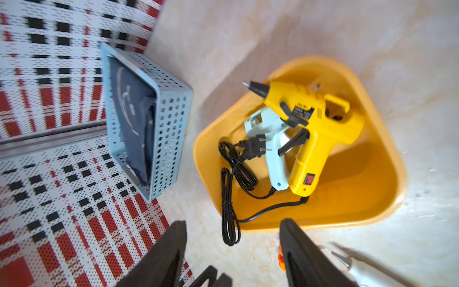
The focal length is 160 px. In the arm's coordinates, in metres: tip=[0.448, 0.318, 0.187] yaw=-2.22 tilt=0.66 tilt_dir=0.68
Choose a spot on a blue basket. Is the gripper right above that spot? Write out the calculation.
Blue basket: pixel (174, 94)
Spot straight below the gripper: (297, 156)
Error right in the picture ≈ -0.216 m
Error up in the picture ≈ 0.062 m
Picture right, in the arm's axes = (cos(yaw), sin(yaw)) = (cos(-2.22), sin(-2.22)) = (-0.605, -0.797)
Picture up, in the arm's axes = (-sin(yaw), cos(yaw)) = (0.797, -0.605)
Move = error right * picture right + error up * picture up = -0.216 * (-0.605, -0.797) + 0.062 * (0.797, -0.605) = (0.180, 0.135) m
New position = tip + move = (0.448, 0.318) + (0.180, 0.135) = (0.628, 0.453) m
Distance to move = sqrt(0.180^2 + 0.135^2) = 0.225 m
Lined up (within 0.02 m)? 0.225 >= 0.02, so no
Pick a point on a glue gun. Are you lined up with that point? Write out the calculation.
Glue gun: pixel (332, 123)
Spot straight below the gripper: (297, 156)
Error right in the picture ≈ 0.030 m
Error up in the picture ≈ 0.043 m
Picture right, in the arm's axes = (cos(yaw), sin(yaw)) = (cos(-2.22), sin(-2.22)) = (-0.605, -0.797)
Picture up, in the arm's axes = (-sin(yaw), cos(yaw)) = (0.797, -0.605)
Move = error right * picture right + error up * picture up = 0.030 * (-0.605, -0.797) + 0.043 * (0.797, -0.605) = (0.016, -0.050) m
New position = tip + move = (0.448, 0.318) + (0.016, -0.050) = (0.464, 0.268) m
Distance to move = sqrt(0.016^2 + (-0.050)^2) = 0.052 m
Lined up (within 0.02 m)? 0.052 >= 0.02, so no
